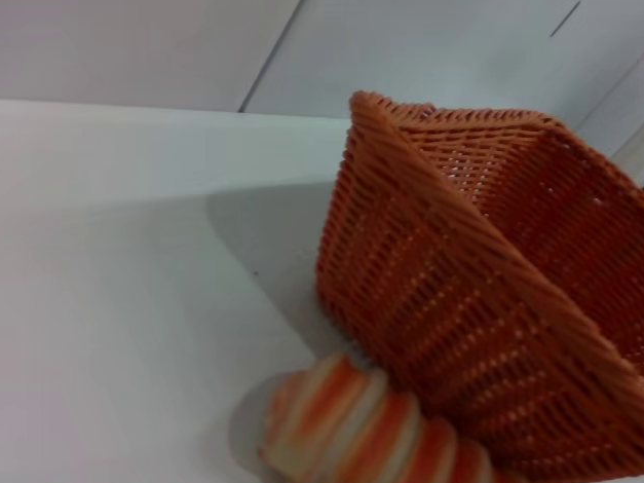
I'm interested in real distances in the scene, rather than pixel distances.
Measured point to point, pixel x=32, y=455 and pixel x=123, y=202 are 13.1 centimeters apart.
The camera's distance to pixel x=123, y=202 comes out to 28.6 centimeters.
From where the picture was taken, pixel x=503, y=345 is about 23.0 centimeters away.
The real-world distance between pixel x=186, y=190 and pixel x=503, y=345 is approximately 17.5 centimeters.
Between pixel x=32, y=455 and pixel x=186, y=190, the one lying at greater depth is pixel x=186, y=190.
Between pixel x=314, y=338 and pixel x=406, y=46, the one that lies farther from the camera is pixel x=406, y=46.
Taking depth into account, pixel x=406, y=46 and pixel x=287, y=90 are 11.5 centimeters apart.
